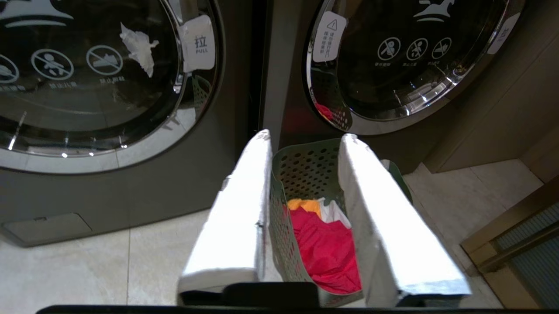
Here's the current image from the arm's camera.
### depth of the spot at <449, 197>
[A] 42.8 inches
[B] 78.1 inches
[C] 142.4 inches
[D] 259.7 inches
[A]

### Please estimate how far the spot at <374, 73> lies from the basket at <305, 170>.
[A] 18.8 inches
[B] 12.7 inches
[B]

### For this image, determine the depth of the clothes at <326, 248>.
[A] 10.7 inches
[B] 17.6 inches
[C] 28.9 inches
[C]

### How far is the spot at <90, 38> from where the picture was taken?
[A] 17.3 inches
[B] 10.7 inches
[A]

